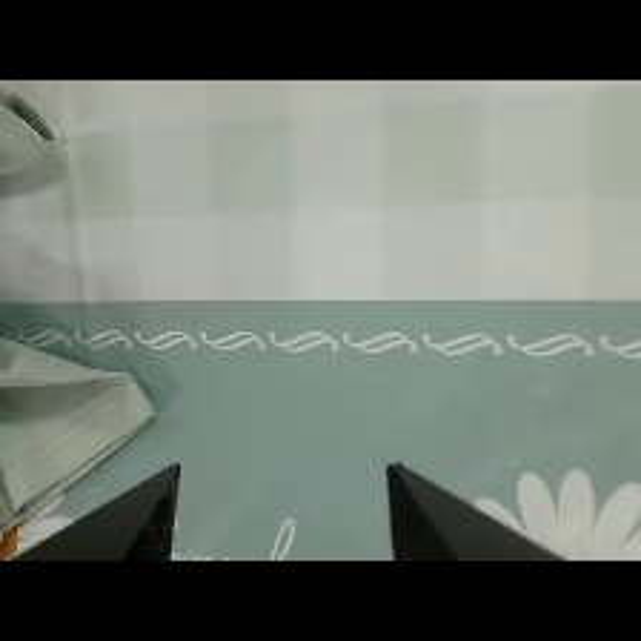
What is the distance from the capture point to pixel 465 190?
0.875 feet

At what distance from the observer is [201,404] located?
324mm

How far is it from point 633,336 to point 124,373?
0.231 meters

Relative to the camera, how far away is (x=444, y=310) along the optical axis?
278 mm

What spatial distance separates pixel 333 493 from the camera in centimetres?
31.0

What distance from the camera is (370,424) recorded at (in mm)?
298

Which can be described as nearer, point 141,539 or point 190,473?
point 141,539

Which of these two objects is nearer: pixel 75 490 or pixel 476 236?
pixel 476 236

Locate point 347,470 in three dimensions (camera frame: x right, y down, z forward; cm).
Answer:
(3.2, 5.3, 30.5)

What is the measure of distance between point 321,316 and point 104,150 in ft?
0.431

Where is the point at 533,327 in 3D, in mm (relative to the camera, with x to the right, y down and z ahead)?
(104, -12, 268)

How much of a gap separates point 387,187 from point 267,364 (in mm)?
96

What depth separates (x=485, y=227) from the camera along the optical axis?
0.877ft

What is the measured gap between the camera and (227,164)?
29.6 centimetres

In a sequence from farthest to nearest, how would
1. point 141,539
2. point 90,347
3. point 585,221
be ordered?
point 90,347, point 585,221, point 141,539

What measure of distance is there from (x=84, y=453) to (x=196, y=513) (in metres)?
0.068

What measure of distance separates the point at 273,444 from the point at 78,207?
151 millimetres

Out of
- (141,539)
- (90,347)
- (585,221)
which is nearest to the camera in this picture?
(141,539)

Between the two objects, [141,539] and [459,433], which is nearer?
[141,539]

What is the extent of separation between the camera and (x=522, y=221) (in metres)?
0.262

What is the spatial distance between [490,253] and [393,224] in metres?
0.042

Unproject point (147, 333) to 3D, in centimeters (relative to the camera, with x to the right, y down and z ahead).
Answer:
(-6.5, -1.2, 32.6)

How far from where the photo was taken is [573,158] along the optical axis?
253 mm
